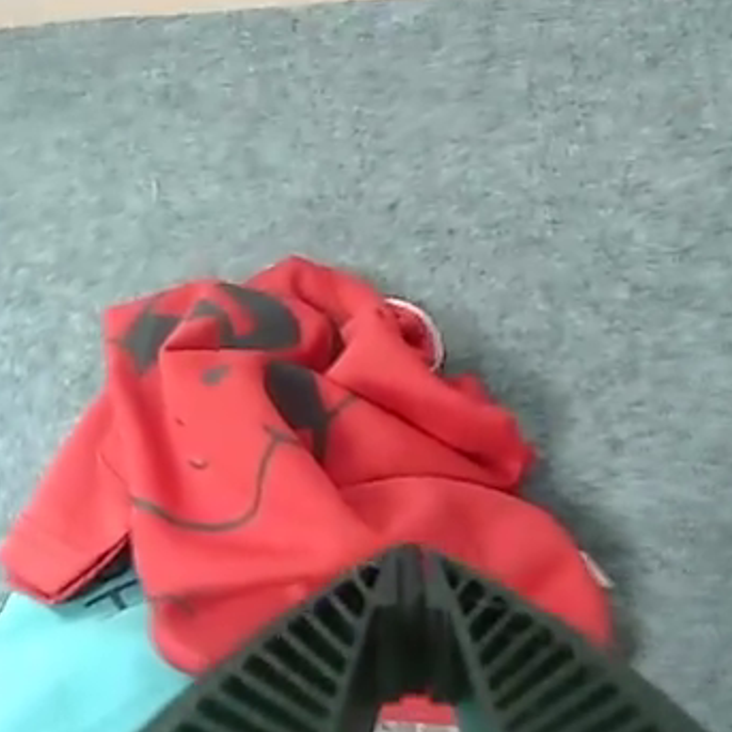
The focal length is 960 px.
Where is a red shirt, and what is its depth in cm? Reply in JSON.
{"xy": [274, 438], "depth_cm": 25.4}
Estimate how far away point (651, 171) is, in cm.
38.9
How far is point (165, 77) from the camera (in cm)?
46.9
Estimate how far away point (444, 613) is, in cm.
11.6
